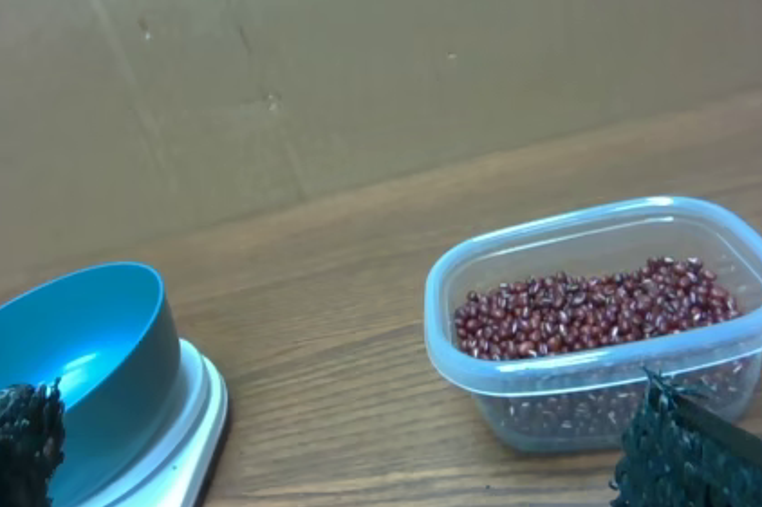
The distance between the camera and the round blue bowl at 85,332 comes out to 0.405 meters.
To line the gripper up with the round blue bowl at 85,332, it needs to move 0.186 meters left.
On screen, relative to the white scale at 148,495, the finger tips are higher.
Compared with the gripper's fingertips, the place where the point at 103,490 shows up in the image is lower.
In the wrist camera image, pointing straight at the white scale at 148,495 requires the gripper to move down.
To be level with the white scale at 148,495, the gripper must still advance 0.147 meters.
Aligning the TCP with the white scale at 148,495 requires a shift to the left.
